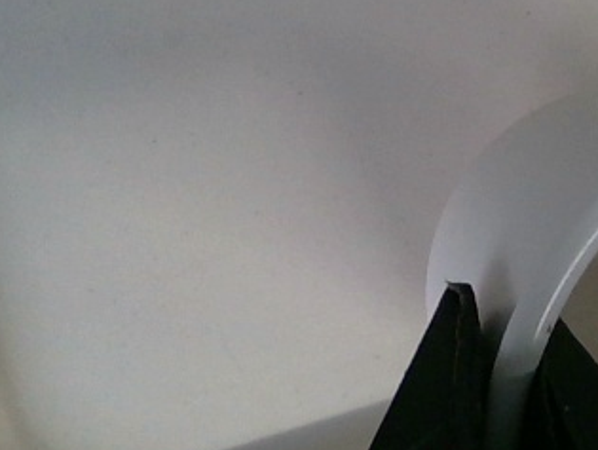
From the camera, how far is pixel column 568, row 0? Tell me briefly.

I'd say 18.4 cm.

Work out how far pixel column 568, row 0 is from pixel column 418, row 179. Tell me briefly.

I get 6.1 cm.

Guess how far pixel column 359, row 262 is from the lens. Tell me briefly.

Estimated at 19.5 cm.

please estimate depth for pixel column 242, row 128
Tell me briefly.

The camera is 19.4 cm from pixel column 242, row 128.

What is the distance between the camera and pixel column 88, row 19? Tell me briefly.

19.4 cm, roughly.

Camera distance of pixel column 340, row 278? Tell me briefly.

The camera is 19.5 cm from pixel column 340, row 278.

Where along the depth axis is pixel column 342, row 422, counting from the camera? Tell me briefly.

19.9 cm, roughly.

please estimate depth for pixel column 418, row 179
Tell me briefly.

Roughly 19.1 cm from the viewpoint.

